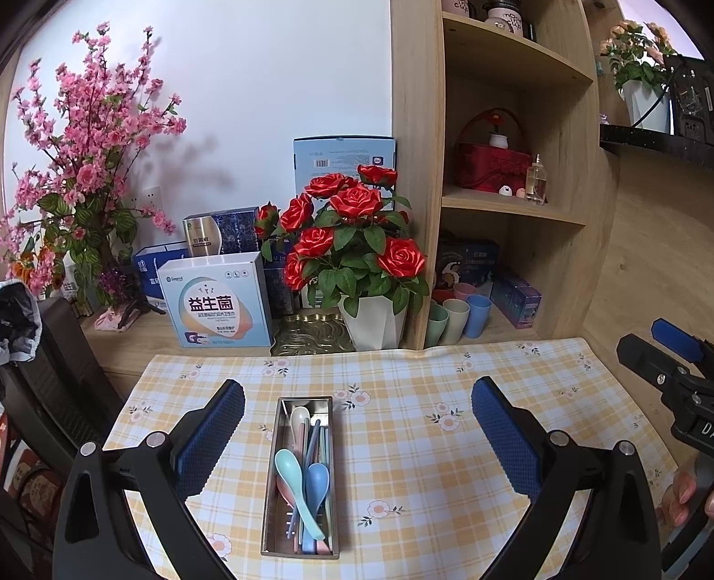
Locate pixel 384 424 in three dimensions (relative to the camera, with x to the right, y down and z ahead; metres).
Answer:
(0.049, 0.238, 0.461)

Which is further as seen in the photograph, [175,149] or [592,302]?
[175,149]

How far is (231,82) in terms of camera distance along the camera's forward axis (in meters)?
0.62

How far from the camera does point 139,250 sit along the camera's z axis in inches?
31.11

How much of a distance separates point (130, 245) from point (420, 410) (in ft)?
3.53

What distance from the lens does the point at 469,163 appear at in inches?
26.36

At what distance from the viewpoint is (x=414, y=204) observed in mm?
584

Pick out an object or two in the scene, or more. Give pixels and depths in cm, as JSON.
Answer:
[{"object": "yellow checked tablecloth", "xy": [404, 452], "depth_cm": 40.5}, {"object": "blue spoon", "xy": [318, 485], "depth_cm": 33.1}, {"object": "teal spoon", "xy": [293, 480], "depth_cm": 32.1}, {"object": "long metal utensil tray", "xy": [271, 475], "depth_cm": 32.5}, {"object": "gold tray", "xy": [312, 336], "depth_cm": 74.3}, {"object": "white spoon", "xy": [299, 418], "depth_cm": 45.0}]

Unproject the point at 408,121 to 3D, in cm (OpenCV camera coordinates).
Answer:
(11.9, -38.9, 55.9)

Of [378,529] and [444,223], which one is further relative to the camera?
[444,223]

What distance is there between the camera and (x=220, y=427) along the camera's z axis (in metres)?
0.09

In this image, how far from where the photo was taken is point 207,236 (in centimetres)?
66.1

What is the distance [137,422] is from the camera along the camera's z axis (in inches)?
15.74

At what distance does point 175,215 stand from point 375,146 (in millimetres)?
686

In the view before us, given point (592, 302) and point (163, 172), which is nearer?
point (592, 302)

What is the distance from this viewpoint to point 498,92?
2.137 ft

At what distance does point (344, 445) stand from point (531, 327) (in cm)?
67.1

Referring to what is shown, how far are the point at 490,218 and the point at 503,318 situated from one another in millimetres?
333
